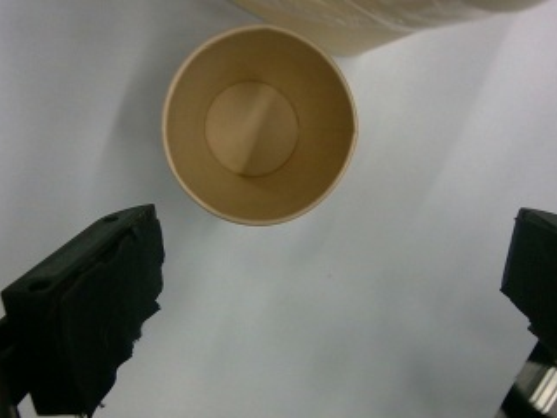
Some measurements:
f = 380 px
Is the camera more than 0.13 m away from the paper cup at (x=261, y=122)?
Answer: yep
What's the 3D distance the spot at (x=167, y=67) to the paper cup at (x=261, y=122)?
Answer: 0.058 m
what depth is the spot at (x=446, y=60) at
Answer: 0.221 m
How much distance lies between the spot at (x=380, y=225) and the spot at (x=136, y=307), point to point?
Answer: 0.184 m
Order the spot at (x=221, y=61) and the spot at (x=167, y=67) by distance to the camera: which is closest?
Answer: the spot at (x=221, y=61)
Tell me the distance from the camera to the spot at (x=181, y=324).
Answer: 0.237 m
How far back from the lens is the spot at (x=136, y=307)?
Answer: 0.082 m
distance from camera to the spot at (x=87, y=188)?
Answer: 0.215 m
